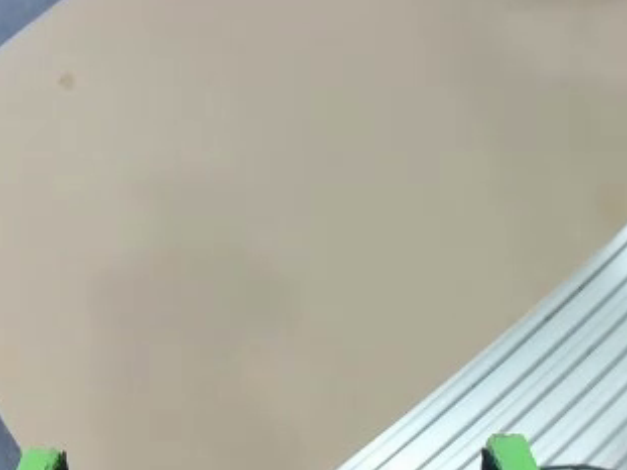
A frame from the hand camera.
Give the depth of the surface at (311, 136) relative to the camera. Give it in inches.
28.5 inches or so.
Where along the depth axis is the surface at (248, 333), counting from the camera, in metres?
I'd say 0.674 metres.
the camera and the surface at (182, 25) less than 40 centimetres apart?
no
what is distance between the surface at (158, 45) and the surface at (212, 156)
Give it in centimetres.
Close to 15.0 centimetres.
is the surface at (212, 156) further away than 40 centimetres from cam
yes
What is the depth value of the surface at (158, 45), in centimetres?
Maybe 76.7 centimetres.
